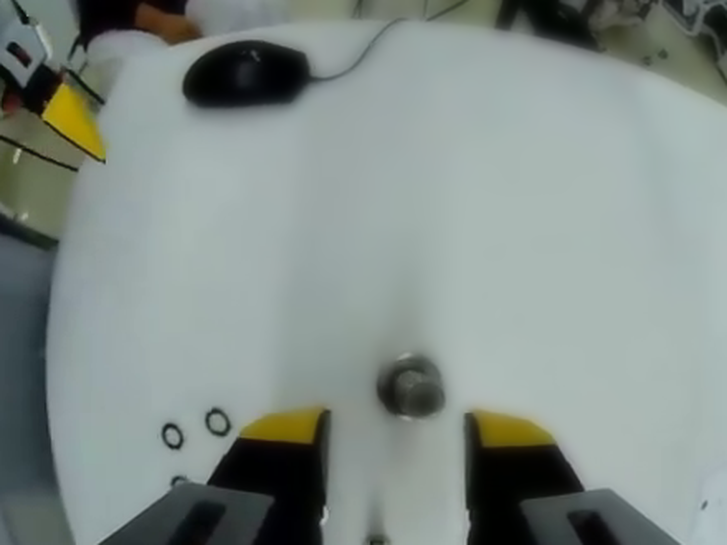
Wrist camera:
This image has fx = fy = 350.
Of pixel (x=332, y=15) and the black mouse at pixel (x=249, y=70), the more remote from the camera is pixel (x=332, y=15).
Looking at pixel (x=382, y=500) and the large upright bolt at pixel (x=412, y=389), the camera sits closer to the large upright bolt at pixel (x=412, y=389).
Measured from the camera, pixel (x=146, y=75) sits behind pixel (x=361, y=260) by 4.8cm.
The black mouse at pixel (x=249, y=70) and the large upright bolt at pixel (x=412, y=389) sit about 23.9cm from each other.
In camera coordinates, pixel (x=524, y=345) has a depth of 19.8cm.
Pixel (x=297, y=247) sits 21.5cm from the camera.
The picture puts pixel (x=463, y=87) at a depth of 24.5cm.
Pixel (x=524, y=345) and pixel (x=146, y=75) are 40.5cm apart.
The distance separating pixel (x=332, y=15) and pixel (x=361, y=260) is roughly 151.3cm.
